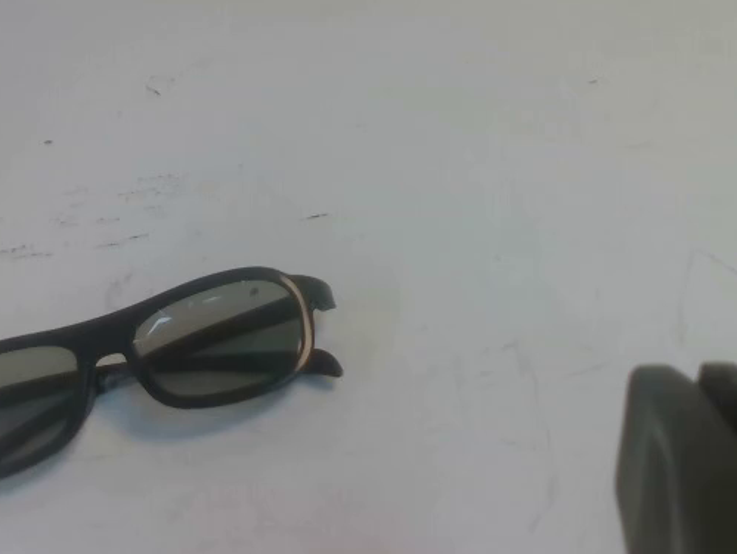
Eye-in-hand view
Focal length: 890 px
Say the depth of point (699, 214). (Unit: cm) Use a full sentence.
The depth of point (699, 214) is 35.2cm.
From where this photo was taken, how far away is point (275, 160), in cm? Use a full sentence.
Point (275, 160) appears at a camera distance of 42.1cm.
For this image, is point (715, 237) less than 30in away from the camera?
Yes
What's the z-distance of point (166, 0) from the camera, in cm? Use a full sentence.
Measured from the camera, point (166, 0) is 54.2cm away.
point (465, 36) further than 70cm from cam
No
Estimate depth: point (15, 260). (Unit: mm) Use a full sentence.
The estimated depth of point (15, 260) from the camera is 410mm.
